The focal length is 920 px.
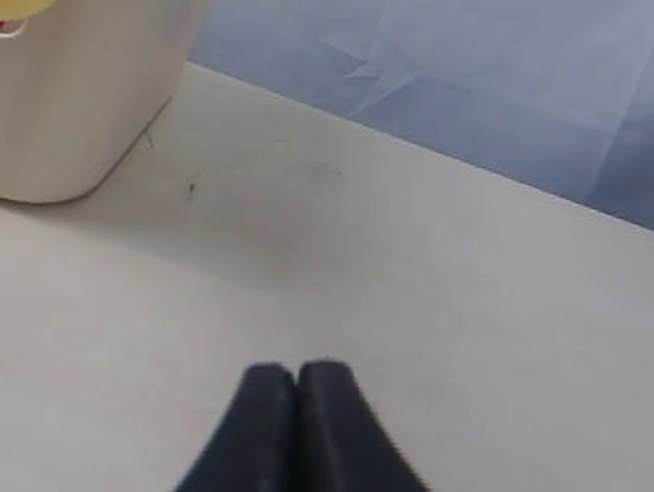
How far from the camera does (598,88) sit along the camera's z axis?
0.768m

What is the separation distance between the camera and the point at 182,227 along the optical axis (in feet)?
1.650

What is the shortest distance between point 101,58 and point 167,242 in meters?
0.107

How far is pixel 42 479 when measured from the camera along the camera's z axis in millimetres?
341

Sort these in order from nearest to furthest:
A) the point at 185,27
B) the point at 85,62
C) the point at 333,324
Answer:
the point at 85,62
the point at 333,324
the point at 185,27

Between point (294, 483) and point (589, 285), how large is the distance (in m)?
0.539

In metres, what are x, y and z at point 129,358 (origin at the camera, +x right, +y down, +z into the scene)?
(-0.087, 0.049, 0.406)

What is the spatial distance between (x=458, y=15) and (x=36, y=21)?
1.454 ft

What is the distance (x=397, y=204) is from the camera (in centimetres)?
60.7

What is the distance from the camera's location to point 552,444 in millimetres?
458

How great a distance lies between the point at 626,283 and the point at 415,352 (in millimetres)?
213

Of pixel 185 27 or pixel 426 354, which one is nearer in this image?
pixel 426 354

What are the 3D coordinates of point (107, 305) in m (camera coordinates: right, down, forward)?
(-0.103, 0.028, 0.430)

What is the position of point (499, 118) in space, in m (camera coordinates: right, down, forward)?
(0.150, -0.111, 0.799)

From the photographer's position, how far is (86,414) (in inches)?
14.66

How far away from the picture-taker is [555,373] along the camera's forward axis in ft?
1.668

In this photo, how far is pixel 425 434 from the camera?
0.431 m

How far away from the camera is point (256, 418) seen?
0.329 feet

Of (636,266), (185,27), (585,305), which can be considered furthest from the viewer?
(636,266)

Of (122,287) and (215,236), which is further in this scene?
(215,236)

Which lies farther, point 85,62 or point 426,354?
point 426,354

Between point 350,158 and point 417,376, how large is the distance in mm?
222

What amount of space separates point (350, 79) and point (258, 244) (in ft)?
1.105
